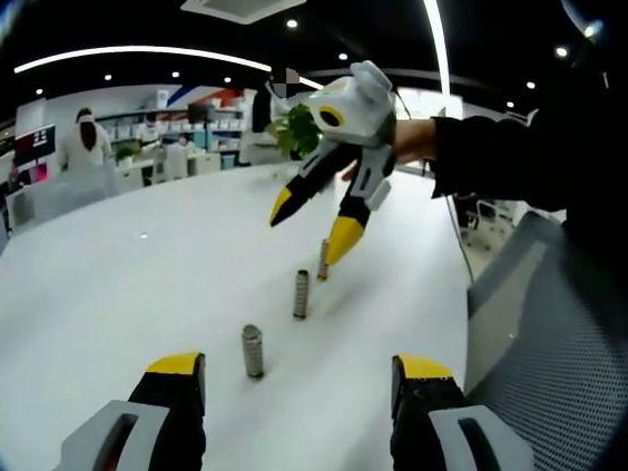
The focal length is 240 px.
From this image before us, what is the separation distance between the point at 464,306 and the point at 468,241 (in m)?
3.220

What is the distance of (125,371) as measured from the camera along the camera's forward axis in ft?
0.450

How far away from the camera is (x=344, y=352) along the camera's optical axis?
20.5 centimetres

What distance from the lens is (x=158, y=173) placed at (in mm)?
2183

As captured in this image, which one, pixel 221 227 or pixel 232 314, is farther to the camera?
pixel 221 227

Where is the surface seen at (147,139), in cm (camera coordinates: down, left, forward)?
(-178.3, 297.9, 323.0)

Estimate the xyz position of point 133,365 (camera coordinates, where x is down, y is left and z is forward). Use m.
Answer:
(0.120, 0.169, 0.146)

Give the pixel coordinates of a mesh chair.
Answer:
(552, 339)

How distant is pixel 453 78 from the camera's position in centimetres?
302.2

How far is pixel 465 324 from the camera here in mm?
240

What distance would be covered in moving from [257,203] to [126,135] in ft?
13.998

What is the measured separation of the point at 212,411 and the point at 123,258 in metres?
0.331

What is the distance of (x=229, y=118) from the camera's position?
4.120m

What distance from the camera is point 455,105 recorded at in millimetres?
3537

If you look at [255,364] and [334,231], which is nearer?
[255,364]

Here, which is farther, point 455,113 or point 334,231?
point 455,113

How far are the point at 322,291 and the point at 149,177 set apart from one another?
9.121 ft

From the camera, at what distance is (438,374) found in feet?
0.257
